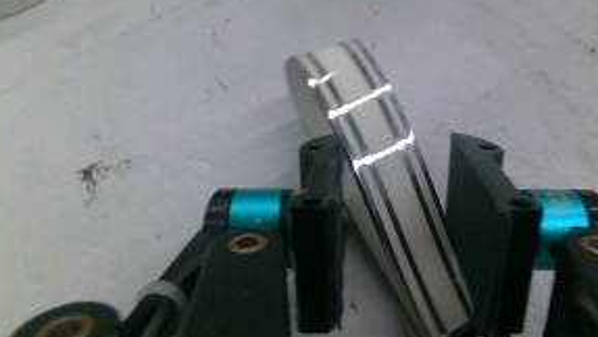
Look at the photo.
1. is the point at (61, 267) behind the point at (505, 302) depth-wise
yes
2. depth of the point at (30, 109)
Close to 0.132 m.
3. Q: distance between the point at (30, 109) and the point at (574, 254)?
Roughly 0.136 m.
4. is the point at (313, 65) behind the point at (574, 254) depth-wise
yes
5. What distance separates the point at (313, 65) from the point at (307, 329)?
Best guess: 0.053 m.
